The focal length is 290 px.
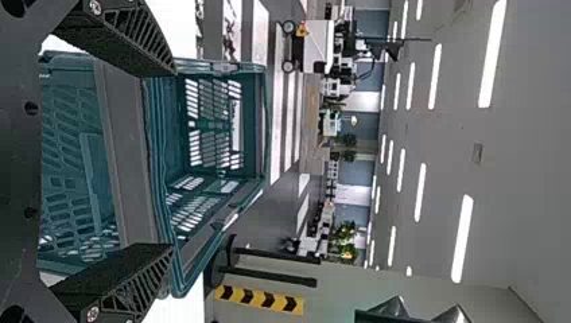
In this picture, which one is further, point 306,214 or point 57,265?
point 306,214

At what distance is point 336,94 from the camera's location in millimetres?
9175

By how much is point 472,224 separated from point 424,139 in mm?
2897

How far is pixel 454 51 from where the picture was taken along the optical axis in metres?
4.849

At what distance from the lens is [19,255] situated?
124 millimetres

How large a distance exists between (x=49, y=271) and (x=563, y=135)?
10.313 feet

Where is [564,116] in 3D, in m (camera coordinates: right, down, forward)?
(2.199, -0.345, 2.282)

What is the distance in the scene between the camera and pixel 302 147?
22.445 ft

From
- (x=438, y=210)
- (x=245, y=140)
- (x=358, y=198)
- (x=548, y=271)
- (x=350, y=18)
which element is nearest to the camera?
(x=245, y=140)

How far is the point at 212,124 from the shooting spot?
50.7 centimetres

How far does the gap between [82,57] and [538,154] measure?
3327 millimetres

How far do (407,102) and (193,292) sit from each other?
863.6 cm

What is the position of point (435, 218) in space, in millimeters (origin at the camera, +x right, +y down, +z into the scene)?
(2607, 1020, 5051)

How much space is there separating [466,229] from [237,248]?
2.991 m

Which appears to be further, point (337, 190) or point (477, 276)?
point (337, 190)

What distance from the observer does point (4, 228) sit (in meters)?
0.123

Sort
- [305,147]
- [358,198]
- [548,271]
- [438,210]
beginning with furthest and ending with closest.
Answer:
1. [358,198]
2. [305,147]
3. [438,210]
4. [548,271]

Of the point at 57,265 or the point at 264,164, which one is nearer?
the point at 57,265

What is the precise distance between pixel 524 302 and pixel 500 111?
1949mm

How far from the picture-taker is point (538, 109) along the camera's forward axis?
2600 millimetres

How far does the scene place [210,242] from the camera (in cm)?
32.1

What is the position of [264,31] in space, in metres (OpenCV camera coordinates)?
(-0.243, -1.494, 3.376)

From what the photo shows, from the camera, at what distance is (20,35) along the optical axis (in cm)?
12.1
